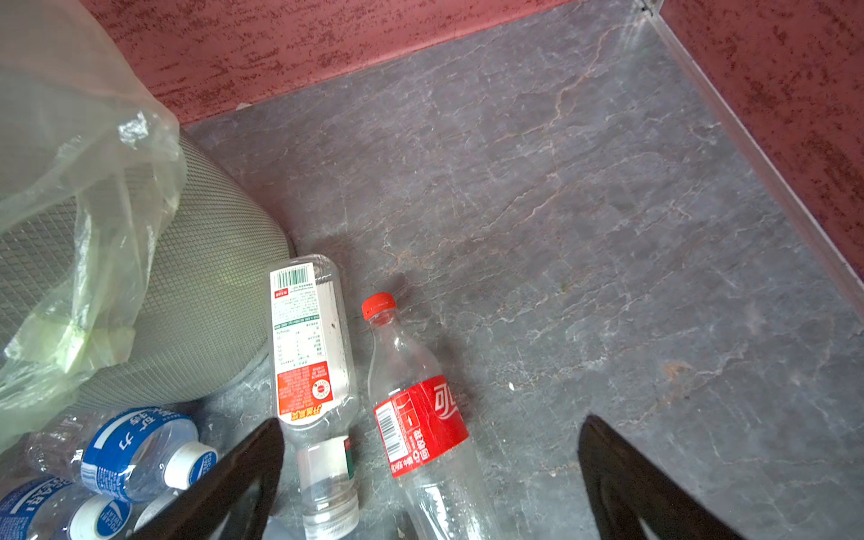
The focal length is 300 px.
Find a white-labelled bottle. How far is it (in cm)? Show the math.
Pixel: (306, 345)
Opposite edges: (276, 400), (357, 395)
Apparent size = sqrt((357 - 276)^2 + (400 - 395)^2) = 81 px
Physical size ≈ 6.2 cm
Distance from the camera = focal length * physical size / apparent size = 300 * 6.2 / 81 = 23.0 cm
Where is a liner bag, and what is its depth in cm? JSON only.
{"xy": [93, 187], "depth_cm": 14.1}
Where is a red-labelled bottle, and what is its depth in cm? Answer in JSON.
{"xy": [421, 421], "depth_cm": 21.2}
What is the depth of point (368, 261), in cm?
33.4
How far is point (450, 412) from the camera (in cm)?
22.2
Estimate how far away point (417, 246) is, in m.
0.329
